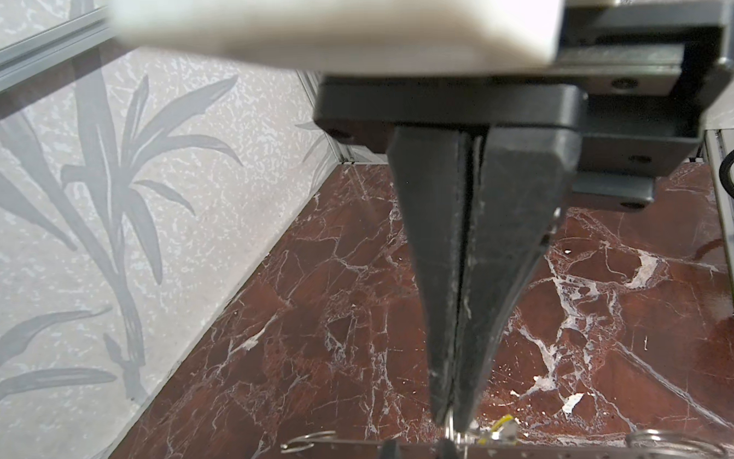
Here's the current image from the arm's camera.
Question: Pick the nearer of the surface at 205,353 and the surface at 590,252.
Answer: The surface at 590,252.

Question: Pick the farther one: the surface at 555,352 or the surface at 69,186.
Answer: The surface at 69,186.

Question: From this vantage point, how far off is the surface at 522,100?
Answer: 8.0 cm.

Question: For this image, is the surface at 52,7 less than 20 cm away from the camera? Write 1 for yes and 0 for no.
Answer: 0

